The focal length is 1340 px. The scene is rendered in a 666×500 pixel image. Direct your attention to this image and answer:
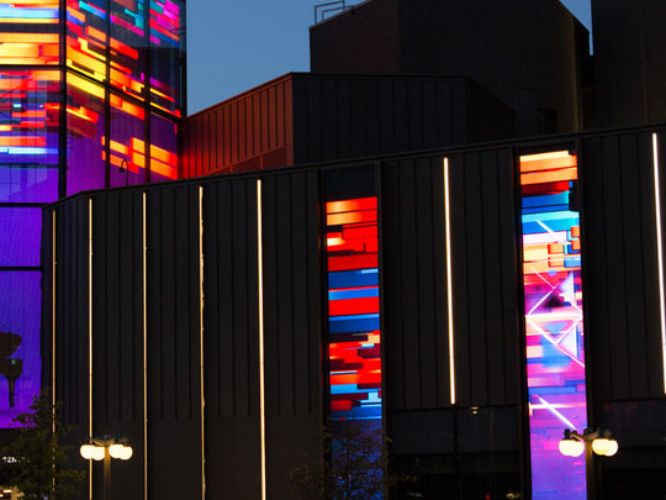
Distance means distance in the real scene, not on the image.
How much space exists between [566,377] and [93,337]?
45.5ft

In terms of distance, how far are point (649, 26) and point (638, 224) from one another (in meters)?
14.2

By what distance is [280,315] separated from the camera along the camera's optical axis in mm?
34893

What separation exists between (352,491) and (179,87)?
1026 inches

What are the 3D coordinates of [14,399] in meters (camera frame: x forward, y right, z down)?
(45.52, -10.85, 5.09)

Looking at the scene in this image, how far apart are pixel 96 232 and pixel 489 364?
12596mm

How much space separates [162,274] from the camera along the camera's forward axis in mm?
36871

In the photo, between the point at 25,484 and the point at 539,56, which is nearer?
the point at 25,484

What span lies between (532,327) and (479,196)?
356cm

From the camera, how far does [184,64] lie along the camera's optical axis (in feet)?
178

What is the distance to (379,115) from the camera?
40.9 meters

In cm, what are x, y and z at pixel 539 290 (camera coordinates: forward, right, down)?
(3206, 497, 99)

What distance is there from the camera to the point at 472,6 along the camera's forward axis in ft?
151

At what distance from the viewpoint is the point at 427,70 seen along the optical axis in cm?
4509

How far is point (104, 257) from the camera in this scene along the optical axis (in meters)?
38.2

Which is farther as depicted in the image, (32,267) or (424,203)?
(32,267)

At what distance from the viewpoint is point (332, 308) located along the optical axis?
34379mm

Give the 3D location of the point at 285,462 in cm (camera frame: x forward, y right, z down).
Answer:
(3417, -122, 546)

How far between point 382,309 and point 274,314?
3050 millimetres

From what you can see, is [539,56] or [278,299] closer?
[278,299]

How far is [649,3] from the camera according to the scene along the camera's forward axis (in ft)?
142
